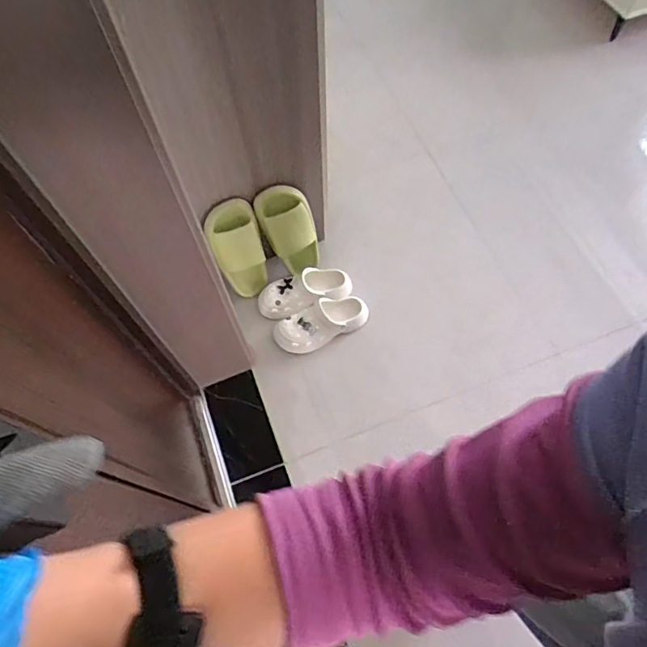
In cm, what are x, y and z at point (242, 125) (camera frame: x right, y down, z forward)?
(-17.1, -41.7, 104.8)

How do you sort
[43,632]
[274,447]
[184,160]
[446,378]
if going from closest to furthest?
[43,632]
[184,160]
[274,447]
[446,378]

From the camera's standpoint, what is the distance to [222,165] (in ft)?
3.798

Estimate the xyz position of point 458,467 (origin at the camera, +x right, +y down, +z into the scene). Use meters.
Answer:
(0.070, 0.075, 0.259)

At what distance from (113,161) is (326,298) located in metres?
0.615

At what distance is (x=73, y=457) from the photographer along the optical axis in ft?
0.982

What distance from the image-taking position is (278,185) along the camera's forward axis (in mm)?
1152

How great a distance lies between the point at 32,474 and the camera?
0.275 m

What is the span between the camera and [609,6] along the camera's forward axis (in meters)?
1.720

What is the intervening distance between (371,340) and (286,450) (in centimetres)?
36.5

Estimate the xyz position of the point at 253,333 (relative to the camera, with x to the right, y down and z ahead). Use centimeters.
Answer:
(-18.4, 2.7, 131.0)

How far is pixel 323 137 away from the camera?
1.084 m

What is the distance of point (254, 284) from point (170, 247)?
27.3 centimetres

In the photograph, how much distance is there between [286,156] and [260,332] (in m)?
0.453

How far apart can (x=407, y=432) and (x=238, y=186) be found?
75.8cm

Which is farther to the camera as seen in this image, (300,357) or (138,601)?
(300,357)

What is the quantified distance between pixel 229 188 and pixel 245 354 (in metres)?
0.420

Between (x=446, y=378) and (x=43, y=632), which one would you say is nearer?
(x=43, y=632)

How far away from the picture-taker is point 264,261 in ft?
4.192

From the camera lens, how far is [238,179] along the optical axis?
119.9 cm

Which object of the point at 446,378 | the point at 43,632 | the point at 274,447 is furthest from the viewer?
the point at 446,378

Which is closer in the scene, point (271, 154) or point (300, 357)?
point (271, 154)

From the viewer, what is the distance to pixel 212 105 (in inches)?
39.32
